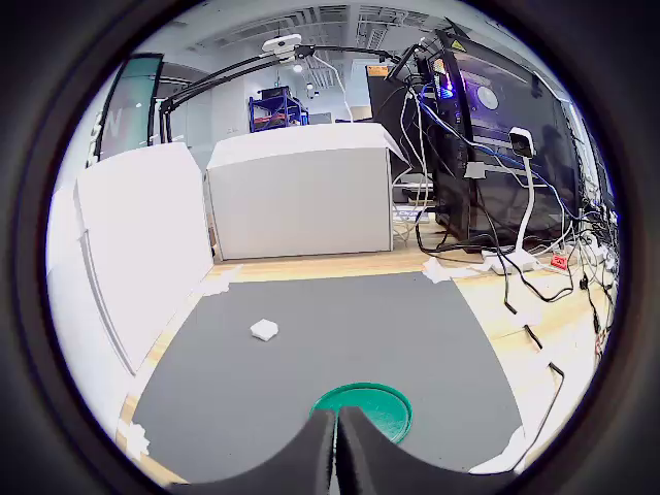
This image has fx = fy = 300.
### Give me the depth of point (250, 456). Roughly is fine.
Approximately 0.16 m.

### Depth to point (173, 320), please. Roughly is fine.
Its depth is about 0.36 m.

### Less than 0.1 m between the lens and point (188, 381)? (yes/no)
No.

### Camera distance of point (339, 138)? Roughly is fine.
The depth is 0.47 m.

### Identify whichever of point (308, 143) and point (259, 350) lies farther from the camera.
Point (308, 143) is the farther one.

